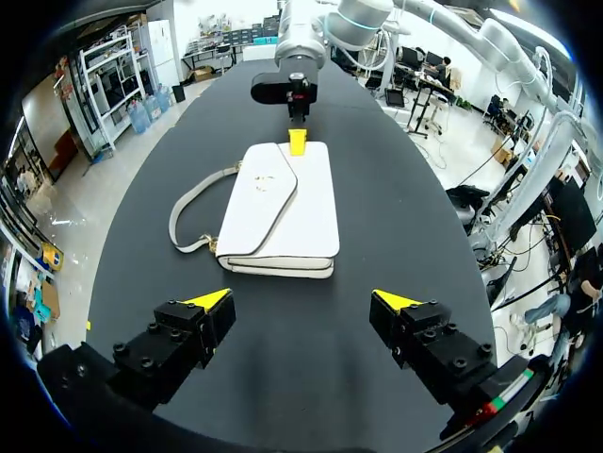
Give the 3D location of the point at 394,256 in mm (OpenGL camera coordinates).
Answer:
(132, -44, -259)

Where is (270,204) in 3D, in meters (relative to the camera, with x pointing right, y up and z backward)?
(-0.036, 0.024, -0.234)

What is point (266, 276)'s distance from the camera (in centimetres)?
24.0

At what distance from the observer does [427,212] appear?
1.003ft

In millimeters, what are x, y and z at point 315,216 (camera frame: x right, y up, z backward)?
(16, 9, -226)

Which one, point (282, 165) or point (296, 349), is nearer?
point (296, 349)

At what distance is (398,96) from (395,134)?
1668mm

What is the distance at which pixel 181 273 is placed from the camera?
0.23 metres

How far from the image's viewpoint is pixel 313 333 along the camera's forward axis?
0.20 metres

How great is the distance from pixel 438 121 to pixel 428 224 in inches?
127.61

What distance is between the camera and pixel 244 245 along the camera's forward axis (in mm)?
205

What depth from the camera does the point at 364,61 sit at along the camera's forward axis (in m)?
3.33

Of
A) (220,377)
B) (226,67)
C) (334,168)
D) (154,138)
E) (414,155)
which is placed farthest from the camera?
(226,67)

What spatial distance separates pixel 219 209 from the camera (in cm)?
29.8

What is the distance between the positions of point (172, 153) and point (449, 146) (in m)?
2.83

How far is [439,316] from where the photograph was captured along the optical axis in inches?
2.39

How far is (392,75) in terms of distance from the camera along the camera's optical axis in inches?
58.54

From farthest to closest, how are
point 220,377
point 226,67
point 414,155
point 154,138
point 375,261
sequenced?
point 226,67, point 154,138, point 414,155, point 375,261, point 220,377

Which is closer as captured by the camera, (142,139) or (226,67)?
(142,139)

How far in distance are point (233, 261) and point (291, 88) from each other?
27.0 centimetres

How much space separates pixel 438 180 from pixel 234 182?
42.3 centimetres

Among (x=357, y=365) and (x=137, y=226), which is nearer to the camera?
(x=357, y=365)

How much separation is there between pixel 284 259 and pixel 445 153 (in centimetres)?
250.2
